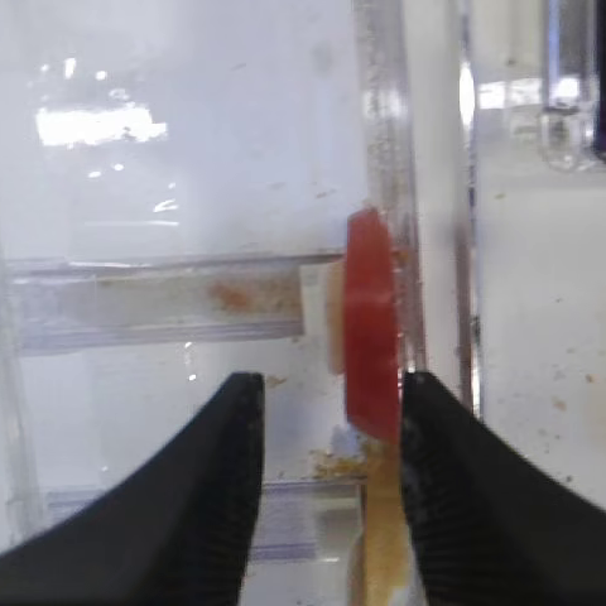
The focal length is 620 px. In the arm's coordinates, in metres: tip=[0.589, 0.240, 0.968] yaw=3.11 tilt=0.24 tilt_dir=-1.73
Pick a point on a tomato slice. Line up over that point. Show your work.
Tomato slice: pixel (370, 312)
Spot straight below the gripper: (321, 323)
Offset right in the image ≈ 0.014 m
Offset up in the image ≈ 0.008 m
Image right, in the arm's axes = (cos(yaw), sin(yaw)) = (cos(3.11), sin(3.11)) = (-1.000, 0.032)
Image up, in the arm's axes = (-sin(yaw), cos(yaw)) = (-0.032, -1.000)
Move = offset right × image right + offset up × image up = 0.014 × (-1.000, 0.032) + 0.008 × (-0.032, -1.000) = (-0.014, -0.008) m
Goal = tip + move = (0.589, 0.240) + (-0.014, -0.008) = (0.575, 0.232) m
Distance to move = √((-0.014)² + (-0.008)²) = 0.016 m
Lined up to begin with (within 0.02 m)? 0.016 < 0.02, so yes
